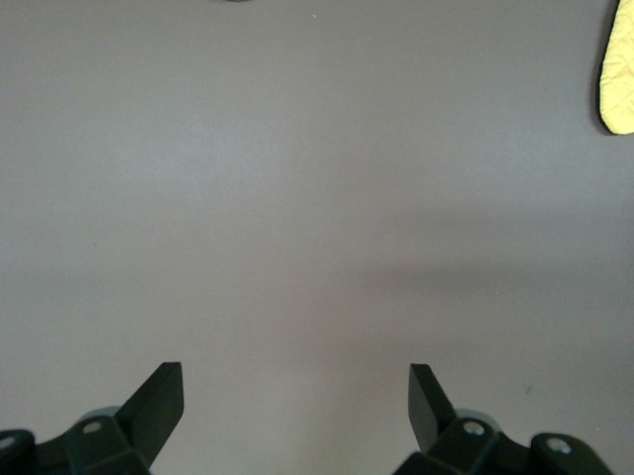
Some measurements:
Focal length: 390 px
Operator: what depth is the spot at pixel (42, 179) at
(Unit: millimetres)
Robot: 598
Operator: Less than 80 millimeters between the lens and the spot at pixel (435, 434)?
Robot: no
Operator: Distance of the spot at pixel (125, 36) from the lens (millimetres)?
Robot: 563
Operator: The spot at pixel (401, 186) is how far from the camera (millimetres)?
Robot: 586
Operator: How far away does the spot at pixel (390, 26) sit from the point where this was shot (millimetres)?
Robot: 554
